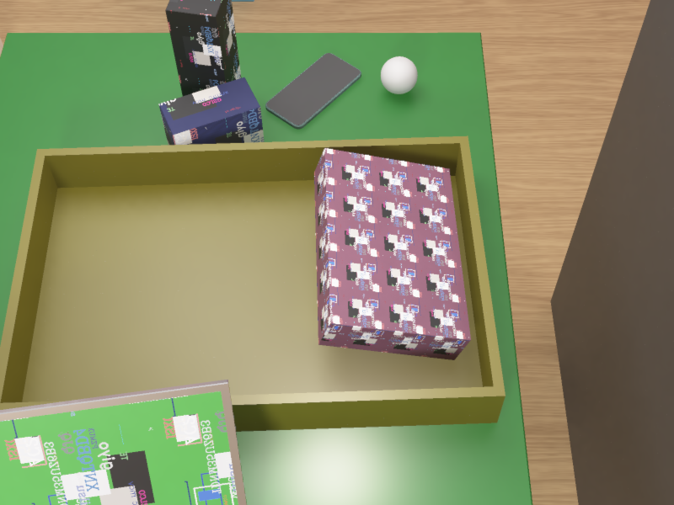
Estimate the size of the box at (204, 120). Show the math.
Physical size ~ 13.7 cm
Edges: (164, 130), (259, 108)
Size in the image = sqrt((259 - 164)**2 + (130 - 108)**2) = 98 px
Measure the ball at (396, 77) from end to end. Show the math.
Physical size ~ 5.5 cm
Edges: (386, 88), (412, 62)
Size in the image = sqrt((412 - 386)**2 + (88 - 62)**2) = 37 px
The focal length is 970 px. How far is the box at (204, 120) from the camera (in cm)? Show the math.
Depth = focal length * physical size / size in the image = 970 * 13.7 / 98 = 135.6 cm
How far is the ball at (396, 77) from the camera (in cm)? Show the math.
Depth = focal length * physical size / size in the image = 970 * 5.5 / 37 = 144.2 cm
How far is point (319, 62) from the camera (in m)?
1.53
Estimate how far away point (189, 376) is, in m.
1.22
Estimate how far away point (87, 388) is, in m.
1.22
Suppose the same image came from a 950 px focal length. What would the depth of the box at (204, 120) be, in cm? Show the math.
Depth = focal length * physical size / size in the image = 950 * 13.7 / 98 = 132.8 cm
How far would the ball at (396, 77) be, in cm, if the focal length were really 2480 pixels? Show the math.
Depth = focal length * physical size / size in the image = 2480 * 5.5 / 37 = 368.6 cm
